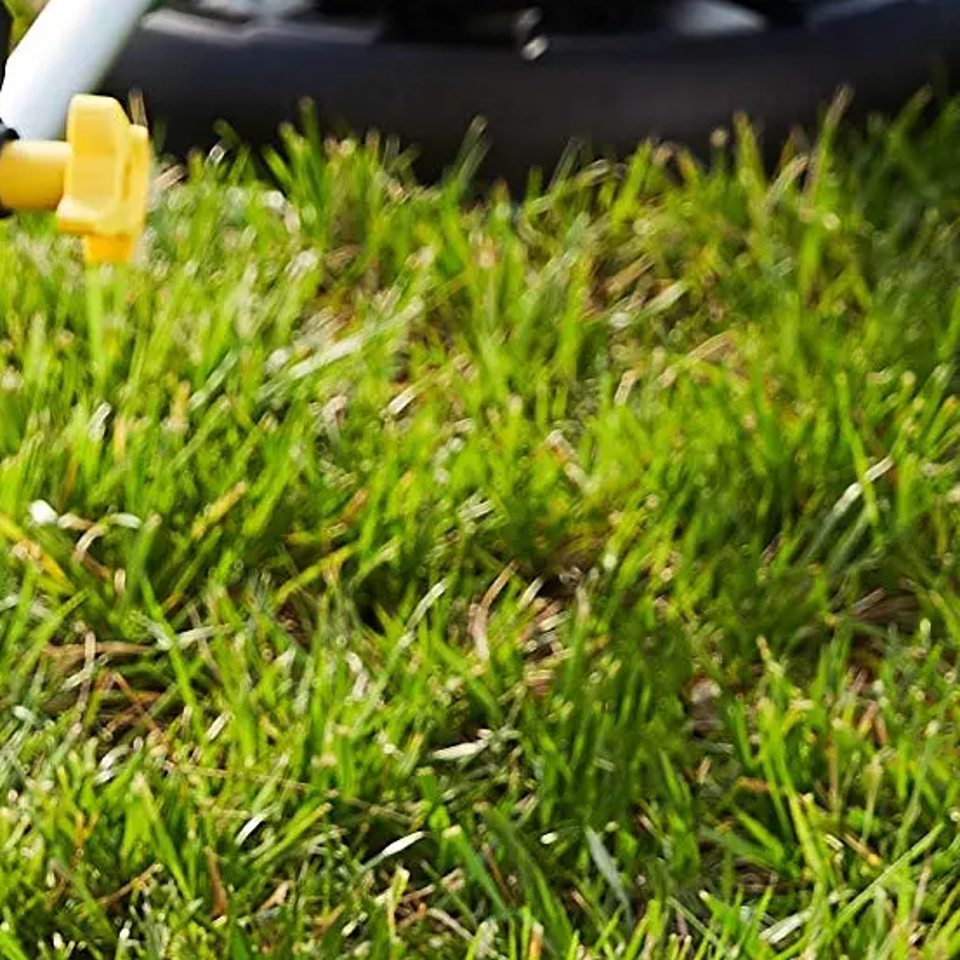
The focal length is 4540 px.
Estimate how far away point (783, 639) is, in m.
1.53
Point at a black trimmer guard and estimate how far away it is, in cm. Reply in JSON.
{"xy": [594, 66], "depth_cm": 178.9}
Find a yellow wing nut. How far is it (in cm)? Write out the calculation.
Position in the image: (85, 177)
Edges: (13, 139), (143, 224)
Size in the image = sqrt((143 - 13)**2 + (224 - 139)**2) = 155 px
True size ~ 4.2 cm
Depth = focal length * true size / size in the image = 4540 * 4.2 / 155 = 123.0 cm
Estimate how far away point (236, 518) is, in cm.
157.4
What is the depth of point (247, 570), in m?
1.57
